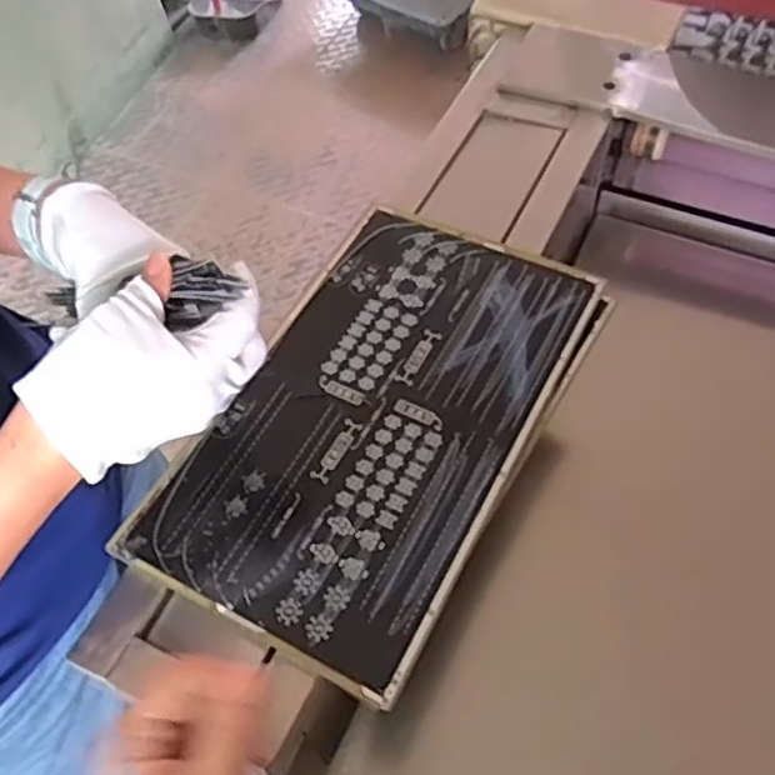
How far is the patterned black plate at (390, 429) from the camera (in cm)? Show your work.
Edges: (492, 244), (266, 656)
Real size: about 31.7 cm
Size in the image = sqrt((492 - 266)^2 + (656 - 244)^2) = 470 px
Focal length: about 780 px
Depth = focal length * real size / size in the image = 780 * 31.7 / 470 = 52.6 cm
